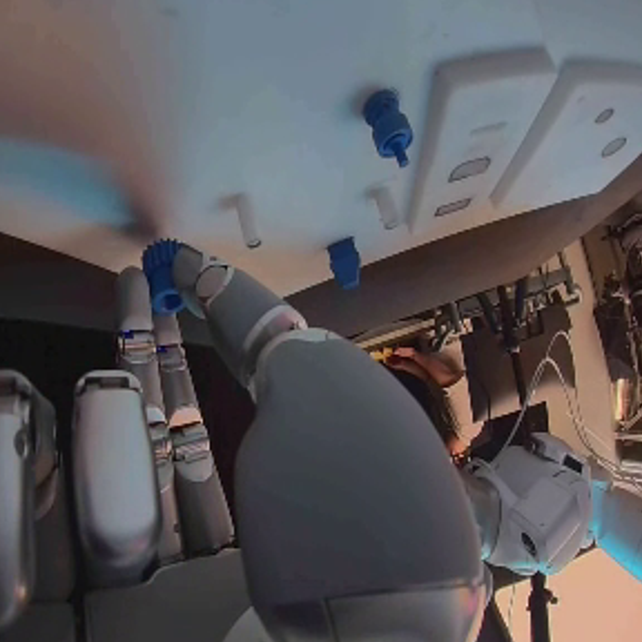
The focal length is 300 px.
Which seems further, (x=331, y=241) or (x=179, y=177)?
(x=331, y=241)

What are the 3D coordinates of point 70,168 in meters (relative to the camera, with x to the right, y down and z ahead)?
(-0.077, -0.044, 0.071)

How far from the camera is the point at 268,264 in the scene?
8.03 inches

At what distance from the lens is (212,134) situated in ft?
0.299

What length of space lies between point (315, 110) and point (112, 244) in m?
0.099

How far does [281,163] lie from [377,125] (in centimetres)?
4.0

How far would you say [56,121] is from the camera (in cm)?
5.6

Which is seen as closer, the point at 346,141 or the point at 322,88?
the point at 322,88

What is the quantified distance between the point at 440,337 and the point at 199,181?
1563 mm

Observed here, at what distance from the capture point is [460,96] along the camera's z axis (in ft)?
0.326

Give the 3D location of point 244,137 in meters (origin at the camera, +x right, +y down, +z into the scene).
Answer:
(-0.024, -0.053, 0.098)

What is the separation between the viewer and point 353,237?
0.208 meters

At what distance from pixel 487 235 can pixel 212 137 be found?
28.1 centimetres

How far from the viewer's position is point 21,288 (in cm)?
10.6

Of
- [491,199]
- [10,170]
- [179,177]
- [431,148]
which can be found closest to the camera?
[10,170]

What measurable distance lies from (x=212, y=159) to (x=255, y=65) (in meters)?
0.035

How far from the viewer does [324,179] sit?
13.9cm

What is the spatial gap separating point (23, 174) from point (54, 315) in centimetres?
12.6

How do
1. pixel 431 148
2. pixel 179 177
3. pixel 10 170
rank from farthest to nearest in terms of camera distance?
pixel 431 148 > pixel 179 177 > pixel 10 170

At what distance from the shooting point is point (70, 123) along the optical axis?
5.9cm

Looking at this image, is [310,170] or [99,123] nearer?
[99,123]

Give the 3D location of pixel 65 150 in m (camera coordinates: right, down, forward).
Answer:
(-0.073, -0.046, 0.065)

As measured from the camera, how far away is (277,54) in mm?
75
